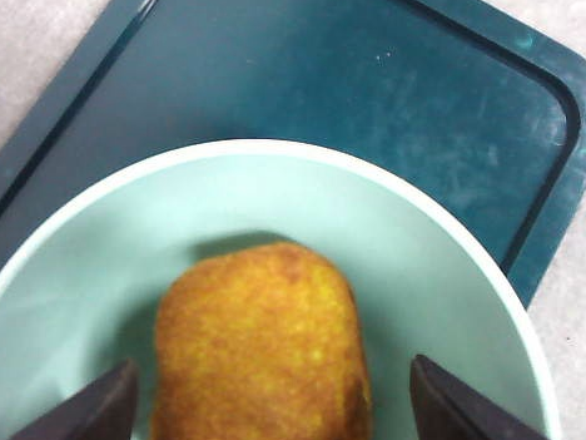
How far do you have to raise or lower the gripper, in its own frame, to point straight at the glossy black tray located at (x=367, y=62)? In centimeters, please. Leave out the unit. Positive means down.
-5.9
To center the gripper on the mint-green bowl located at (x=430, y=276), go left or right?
right
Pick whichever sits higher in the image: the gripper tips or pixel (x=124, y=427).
the gripper tips
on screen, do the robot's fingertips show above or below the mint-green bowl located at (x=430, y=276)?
below
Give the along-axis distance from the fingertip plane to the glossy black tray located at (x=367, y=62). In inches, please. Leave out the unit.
3.8
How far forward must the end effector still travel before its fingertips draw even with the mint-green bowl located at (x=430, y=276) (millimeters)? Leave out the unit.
17
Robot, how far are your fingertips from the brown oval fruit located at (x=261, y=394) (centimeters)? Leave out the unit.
0.7
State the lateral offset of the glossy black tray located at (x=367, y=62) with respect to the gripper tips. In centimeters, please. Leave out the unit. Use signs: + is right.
3.0
